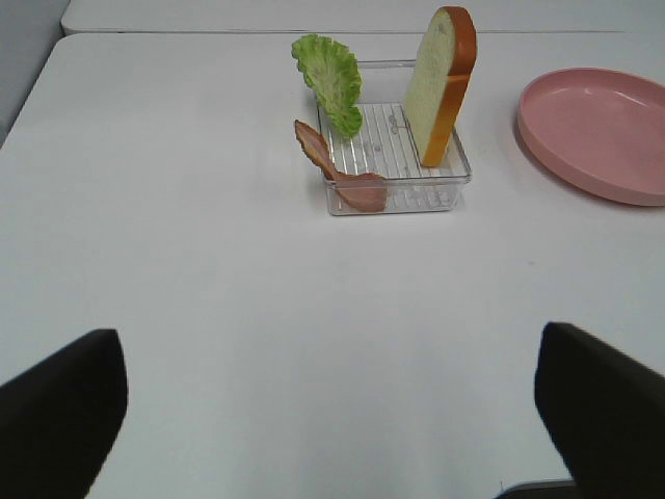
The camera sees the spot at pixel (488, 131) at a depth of 57.8 centimeters.
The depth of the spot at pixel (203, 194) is 49.6 centimeters.
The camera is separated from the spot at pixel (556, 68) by 66.5 centimeters.
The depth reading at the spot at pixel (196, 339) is 39.6 centimeters.
